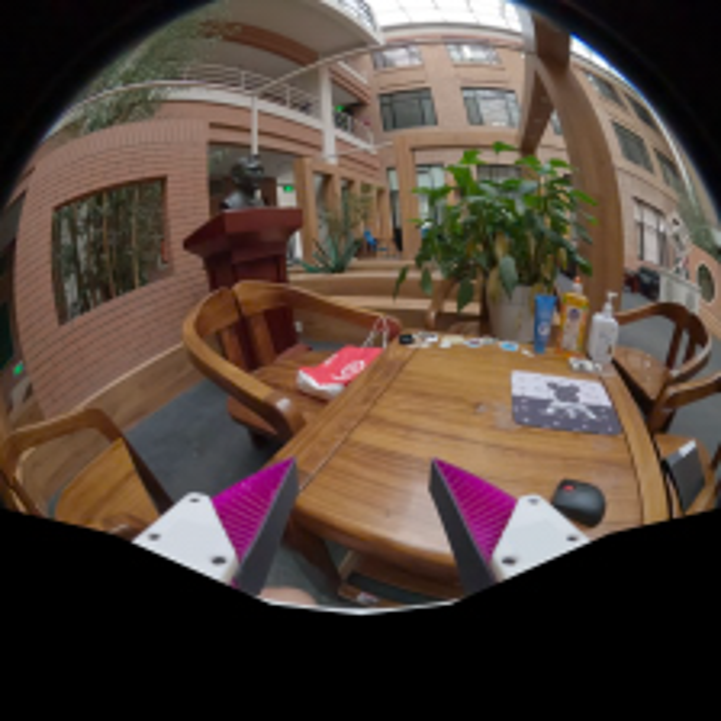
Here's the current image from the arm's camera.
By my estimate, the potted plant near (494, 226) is 0.958 m from the camera.
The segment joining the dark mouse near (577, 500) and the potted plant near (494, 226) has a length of 1.052 m.
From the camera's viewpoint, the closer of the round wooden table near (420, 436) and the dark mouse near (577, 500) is the dark mouse.
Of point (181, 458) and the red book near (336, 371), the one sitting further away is point (181, 458).
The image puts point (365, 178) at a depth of 6.335 m.
